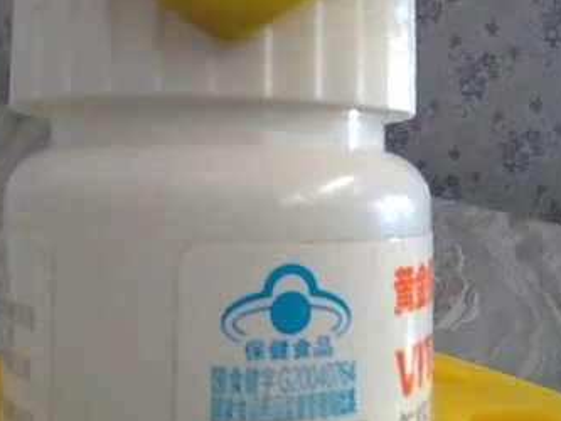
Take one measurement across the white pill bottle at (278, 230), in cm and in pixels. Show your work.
Real size ≈ 4.1 cm
Edges: (4, 230), (430, 230)
Size in pixels = 430 - 4 = 426 px
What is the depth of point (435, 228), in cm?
55.4
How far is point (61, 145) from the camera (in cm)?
6.3
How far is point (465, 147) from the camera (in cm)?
65.2
